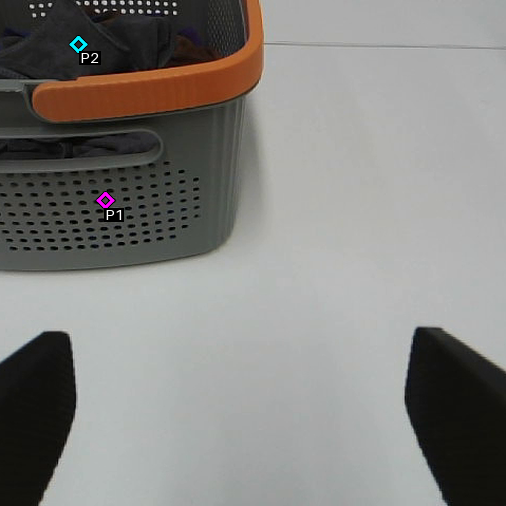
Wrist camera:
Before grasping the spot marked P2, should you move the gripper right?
No
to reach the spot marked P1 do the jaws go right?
No
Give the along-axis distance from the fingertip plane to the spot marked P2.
The approach-axis offset between the TCP and the spot marked P2 is 0.403 m.
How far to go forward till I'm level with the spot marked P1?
Along the tool axis, the spot marked P1 sits beyond the tool tip by 0.256 m.
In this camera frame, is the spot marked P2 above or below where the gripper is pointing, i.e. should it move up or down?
In the wrist camera image, pointing straight at the spot marked P2 requires the gripper to move up.
